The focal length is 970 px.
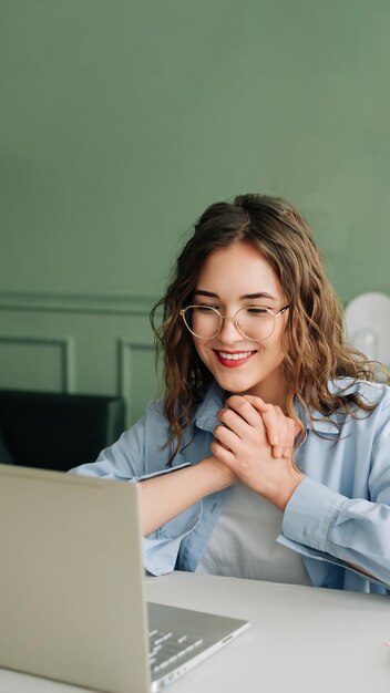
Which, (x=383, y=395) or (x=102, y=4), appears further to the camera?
(x=102, y=4)

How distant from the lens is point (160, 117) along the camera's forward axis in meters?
3.64

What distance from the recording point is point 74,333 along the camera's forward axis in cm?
385

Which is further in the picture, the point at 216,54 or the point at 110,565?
the point at 216,54

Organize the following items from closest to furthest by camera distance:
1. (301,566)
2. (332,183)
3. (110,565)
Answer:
(110,565), (301,566), (332,183)

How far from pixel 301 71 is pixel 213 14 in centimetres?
40

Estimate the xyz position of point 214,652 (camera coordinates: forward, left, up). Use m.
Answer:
(1.16, -0.02, -0.36)

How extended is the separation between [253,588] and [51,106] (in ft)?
9.12

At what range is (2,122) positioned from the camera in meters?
3.91

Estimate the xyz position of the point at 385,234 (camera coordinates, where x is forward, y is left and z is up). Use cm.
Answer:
(338, -66, 39)

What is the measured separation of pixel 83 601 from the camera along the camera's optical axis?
1008 millimetres

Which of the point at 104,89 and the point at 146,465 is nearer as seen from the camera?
the point at 146,465

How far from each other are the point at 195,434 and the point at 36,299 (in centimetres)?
227

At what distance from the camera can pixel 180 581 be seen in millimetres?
1485

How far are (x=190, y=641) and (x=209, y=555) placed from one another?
0.49 meters

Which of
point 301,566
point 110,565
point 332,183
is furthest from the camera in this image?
point 332,183

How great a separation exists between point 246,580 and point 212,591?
0.08 metres

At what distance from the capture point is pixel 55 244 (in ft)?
12.6

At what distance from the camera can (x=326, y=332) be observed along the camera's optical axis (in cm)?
171

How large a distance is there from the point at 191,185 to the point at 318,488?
7.53ft

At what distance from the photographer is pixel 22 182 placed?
3.88m

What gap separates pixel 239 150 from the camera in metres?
3.54

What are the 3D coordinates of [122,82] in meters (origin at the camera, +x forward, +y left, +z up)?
(3.69, 0.28, 1.00)
